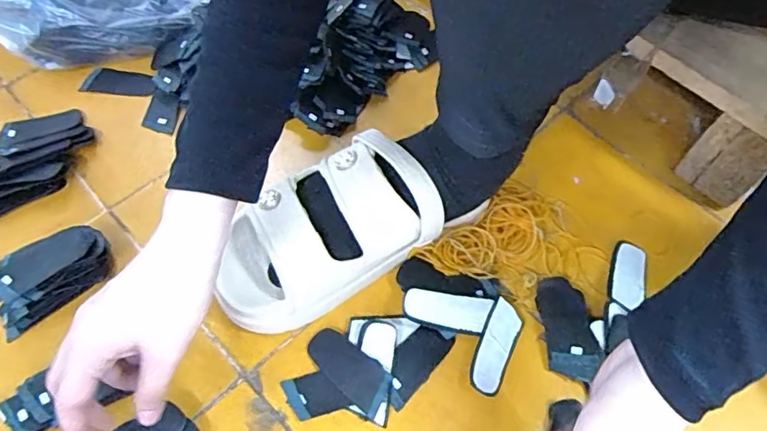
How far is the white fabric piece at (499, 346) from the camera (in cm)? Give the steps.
Opposite edges: (511, 304), (478, 391)
True span ~ 7.3 cm
Span in pixels = sqrt((511 - 478)**2 + (391 - 304)**2) = 93 px
Focal length ~ 540 px
Depth = focal length * true span / span in pixels = 540 * 7.3 / 93 = 42.4 cm
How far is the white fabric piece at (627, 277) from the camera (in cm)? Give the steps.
Opposite edges: (627, 241), (626, 313)
True span ~ 6.1 cm
Span in pixels = sqrt((627 - 626)**2 + (313 - 241)**2) = 72 px
Depth = focal length * true span / span in pixels = 540 * 6.1 / 72 = 45.8 cm
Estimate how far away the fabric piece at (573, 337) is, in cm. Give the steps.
Opposite edges: (563, 277), (583, 385)
True span ~ 8.8 cm
Span in pixels = sqrt((583 - 563)**2 + (385 - 277)**2) = 110 px
Depth = focal length * true span / span in pixels = 540 * 8.8 / 110 = 43.2 cm
